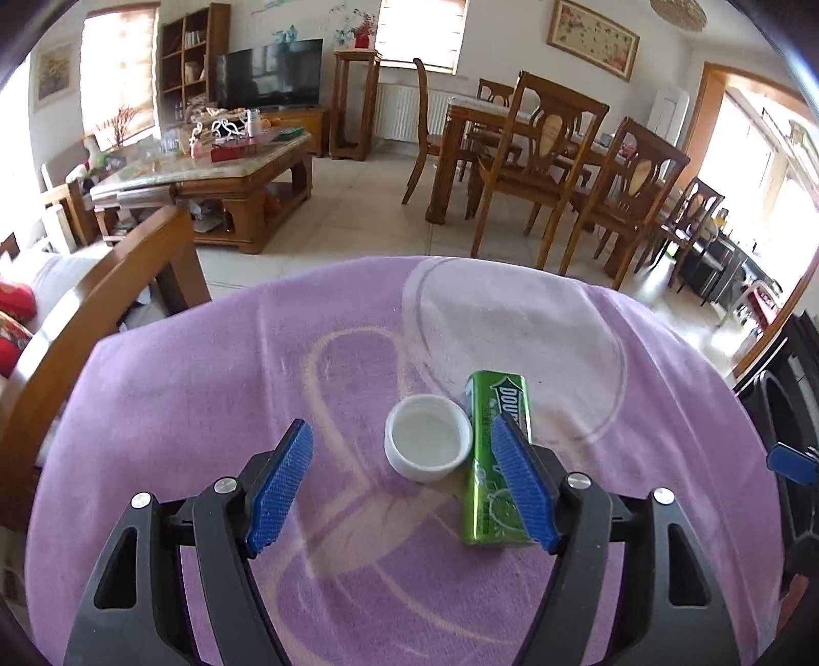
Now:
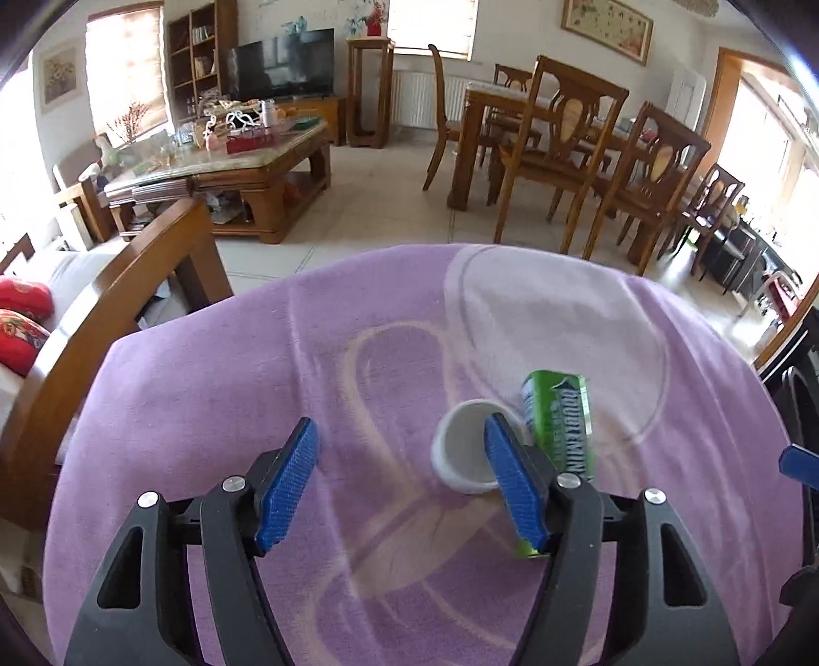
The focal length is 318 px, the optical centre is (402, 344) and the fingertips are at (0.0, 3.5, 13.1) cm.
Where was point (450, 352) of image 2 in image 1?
[405, 355]
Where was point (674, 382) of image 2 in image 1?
[632, 386]
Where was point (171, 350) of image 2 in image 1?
[152, 351]
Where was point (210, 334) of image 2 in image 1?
[188, 337]
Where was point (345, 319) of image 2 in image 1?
[310, 324]
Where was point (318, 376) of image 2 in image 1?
[282, 374]
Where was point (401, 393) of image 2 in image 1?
[357, 391]
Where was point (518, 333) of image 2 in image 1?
[472, 338]
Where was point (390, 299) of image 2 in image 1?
[353, 306]
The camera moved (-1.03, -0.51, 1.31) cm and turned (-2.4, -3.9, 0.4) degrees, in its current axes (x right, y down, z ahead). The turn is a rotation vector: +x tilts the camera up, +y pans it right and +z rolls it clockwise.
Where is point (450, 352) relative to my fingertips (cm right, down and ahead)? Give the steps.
Same point in image 1: (405, 355)
Lens distortion: small
Without the rotation = (405, 355) rotated by (2.4, 3.9, -0.4) degrees = (427, 342)
Disparity in x = 427 - 450 = -23 px
Pixels from centre = 427 - 402 = 25 px
Depth = (focal length * move right - pixels from centre * move ahead) / disparity = (318 * (-1.03) - 25 * 1.31) / (-23) = (-327.54 - 32.75) / (-23) = -360.29 / (-23) = 15.7 cm
Right of the camera = (x - centre x) * depth / focal length = (450 - 402) * 15.7 / 318 = 2.4 cm
Down from the camera = (y - centre y) * depth / focal length = (352 - 344) * 15.7 / 318 = 0.4 cm
Offset = (right, down, depth) - fingertips = (2.4, 0.4, 15.7) - (0.0, 3.5, 13.1) = (2.4, -3.1, 2.6) cm
Between the fingers? no
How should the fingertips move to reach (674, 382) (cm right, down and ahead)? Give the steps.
Same point in image 1: (632, 386)
Lens distortion: too large to triangulate
Depth: about 14.7 cm
Right of the camera: about 17.5 cm
Down from the camera: about 2.5 cm
Offset = (right, down, depth) - fingertips = (17.5, 2.5, 14.7) - (0.0, 3.5, 13.1) = (17.5, -1.0, 1.6) cm
Between the fingers? no
